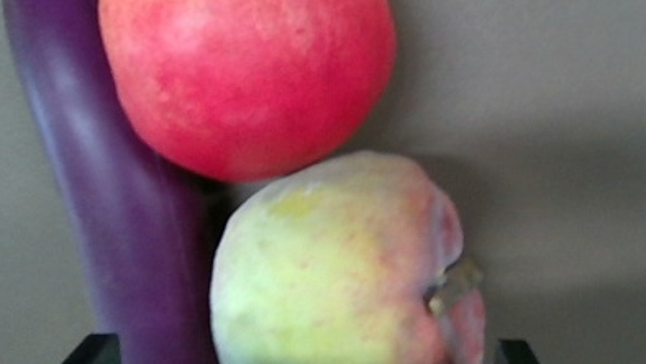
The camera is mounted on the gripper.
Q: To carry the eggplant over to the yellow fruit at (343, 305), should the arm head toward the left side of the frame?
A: No.
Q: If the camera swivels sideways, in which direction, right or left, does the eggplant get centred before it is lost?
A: Left.
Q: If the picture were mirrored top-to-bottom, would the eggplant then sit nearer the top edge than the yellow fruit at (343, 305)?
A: No.
